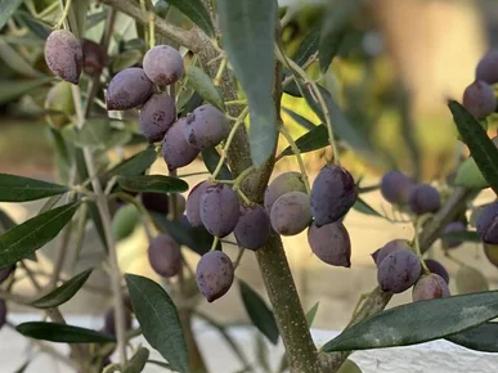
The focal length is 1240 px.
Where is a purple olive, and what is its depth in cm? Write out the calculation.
Location: (332, 194)
Opposite edges: (322, 225), (341, 167)
Span in the image = sqrt((341 - 322)^2 + (225 - 167)^2) = 61 px
True span: about 1.9 cm
Distance from the camera = focal length * true span / span in the image = 1240 * 1.9 / 61 = 38.6 cm
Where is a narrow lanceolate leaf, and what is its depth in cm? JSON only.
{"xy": [249, 12], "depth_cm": 32.4}
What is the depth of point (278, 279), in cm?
42.1
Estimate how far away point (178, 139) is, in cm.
39.2
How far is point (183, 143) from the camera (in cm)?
39.1
